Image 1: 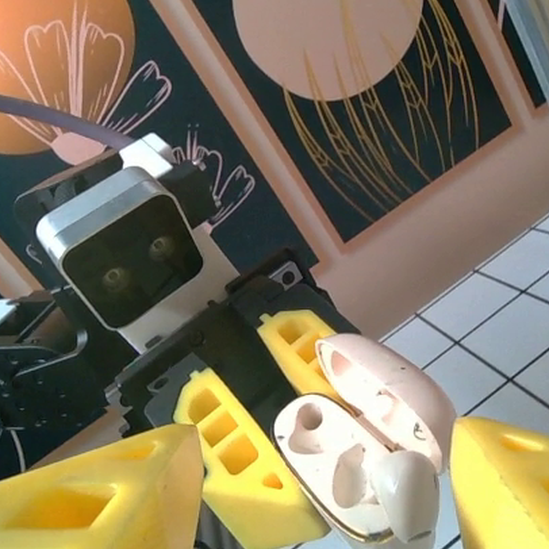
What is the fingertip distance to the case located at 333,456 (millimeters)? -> 51 millimeters
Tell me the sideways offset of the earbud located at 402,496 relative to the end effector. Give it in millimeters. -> right by 19 millimeters
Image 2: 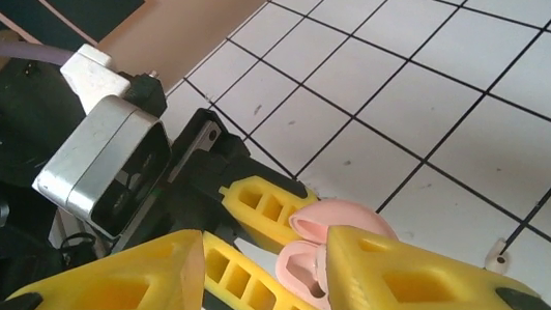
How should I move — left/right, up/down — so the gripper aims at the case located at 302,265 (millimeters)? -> right by 17 millimeters, then down by 63 millimeters
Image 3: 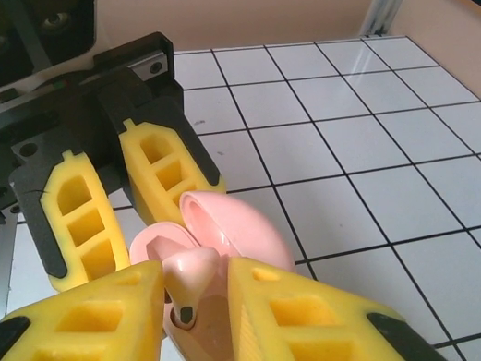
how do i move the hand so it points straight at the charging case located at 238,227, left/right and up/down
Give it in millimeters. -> right by 12 millimeters, then up by 7 millimeters
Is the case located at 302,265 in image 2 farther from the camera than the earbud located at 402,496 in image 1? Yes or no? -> yes
